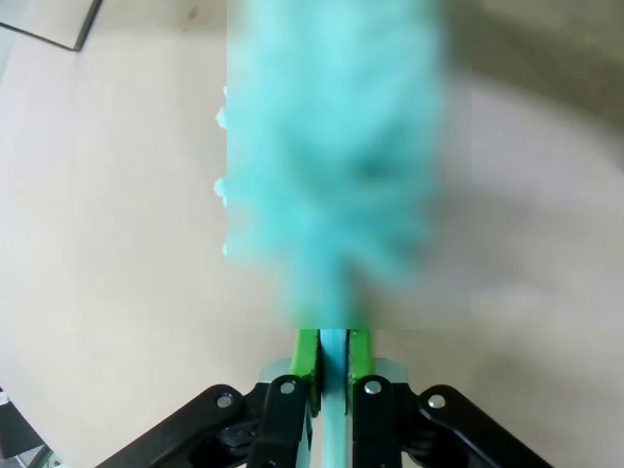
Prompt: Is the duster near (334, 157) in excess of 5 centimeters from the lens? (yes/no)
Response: Yes

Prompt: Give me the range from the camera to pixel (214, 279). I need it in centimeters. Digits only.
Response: 20.7

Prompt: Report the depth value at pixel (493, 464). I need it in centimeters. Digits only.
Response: 6.8

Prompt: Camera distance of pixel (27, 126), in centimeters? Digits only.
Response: 29.4

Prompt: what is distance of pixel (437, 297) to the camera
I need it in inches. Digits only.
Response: 6.5

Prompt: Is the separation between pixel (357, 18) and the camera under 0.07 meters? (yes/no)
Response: No

